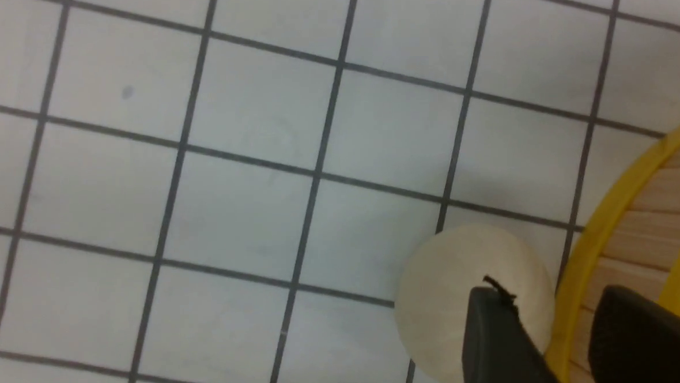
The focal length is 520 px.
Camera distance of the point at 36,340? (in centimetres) I'd say 18.0 cm.
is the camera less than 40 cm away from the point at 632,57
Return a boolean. True
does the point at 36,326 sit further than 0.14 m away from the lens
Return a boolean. True
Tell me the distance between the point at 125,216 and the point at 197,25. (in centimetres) ~7.1 cm
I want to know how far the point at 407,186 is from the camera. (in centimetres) I'd say 18.8 cm.
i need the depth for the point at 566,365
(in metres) Roughly 0.171 m.
